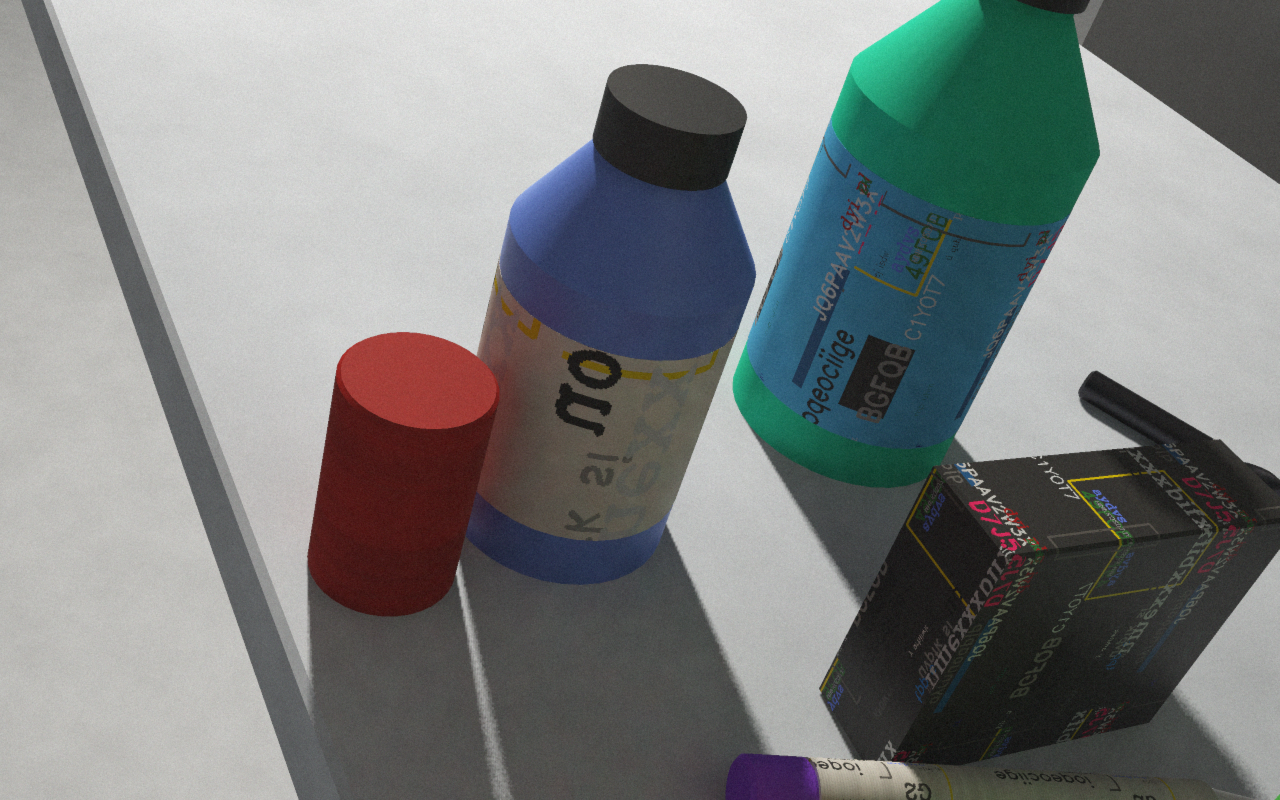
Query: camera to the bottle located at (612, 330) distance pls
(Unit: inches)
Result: Around 10.9 inches.
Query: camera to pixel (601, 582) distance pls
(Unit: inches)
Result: Around 12.8 inches.
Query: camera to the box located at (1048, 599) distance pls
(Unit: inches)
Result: Around 10.7 inches.
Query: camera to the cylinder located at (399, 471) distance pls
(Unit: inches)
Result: Around 10.7 inches.
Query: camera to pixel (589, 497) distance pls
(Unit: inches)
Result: Around 12.0 inches.
